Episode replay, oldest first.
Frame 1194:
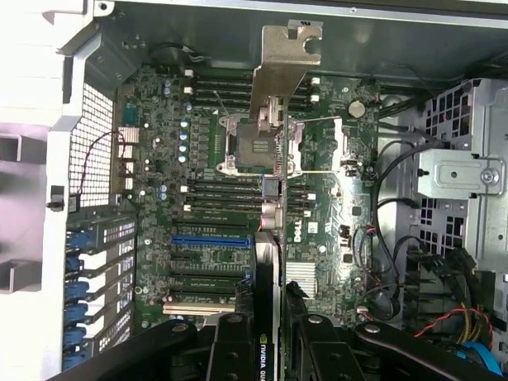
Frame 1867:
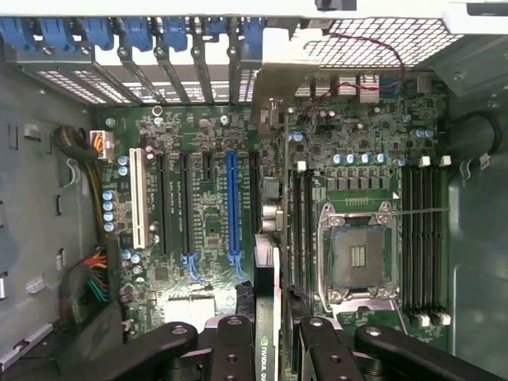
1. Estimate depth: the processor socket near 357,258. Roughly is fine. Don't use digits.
three hundred four millimetres
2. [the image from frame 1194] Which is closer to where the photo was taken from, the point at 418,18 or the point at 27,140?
the point at 418,18
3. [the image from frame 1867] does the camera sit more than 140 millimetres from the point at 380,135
yes
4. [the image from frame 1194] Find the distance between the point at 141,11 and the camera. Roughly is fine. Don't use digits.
two hundred fifty-seven millimetres
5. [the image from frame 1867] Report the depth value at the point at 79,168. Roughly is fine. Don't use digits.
two hundred forty-six millimetres
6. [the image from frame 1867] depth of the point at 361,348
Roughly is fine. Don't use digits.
ninety-six millimetres
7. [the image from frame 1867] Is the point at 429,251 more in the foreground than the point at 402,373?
no
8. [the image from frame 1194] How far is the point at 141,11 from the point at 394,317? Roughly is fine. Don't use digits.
four hundred nine millimetres
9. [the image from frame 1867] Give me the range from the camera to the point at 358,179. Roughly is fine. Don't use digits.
three hundred millimetres
